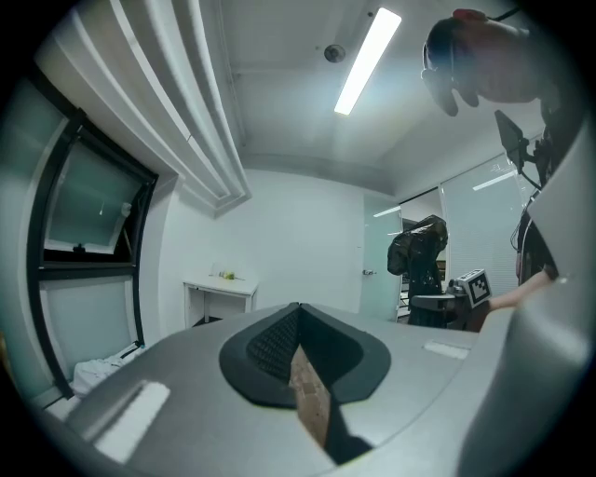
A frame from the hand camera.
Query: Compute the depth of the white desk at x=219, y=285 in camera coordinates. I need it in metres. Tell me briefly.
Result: From the lens, the white desk at x=219, y=285 is about 1.49 metres away.
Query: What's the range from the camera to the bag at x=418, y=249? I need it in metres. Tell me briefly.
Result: In this image, the depth of the bag at x=418, y=249 is roughly 0.29 metres.
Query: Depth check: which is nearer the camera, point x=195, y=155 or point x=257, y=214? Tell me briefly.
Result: Comparing point x=195, y=155 and point x=257, y=214, the smaller distance from the camera belongs to point x=195, y=155.
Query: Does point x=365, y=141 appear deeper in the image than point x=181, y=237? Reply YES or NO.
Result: YES
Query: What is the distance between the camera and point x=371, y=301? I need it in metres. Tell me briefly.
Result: The camera sees point x=371, y=301 at a depth of 2.25 metres.
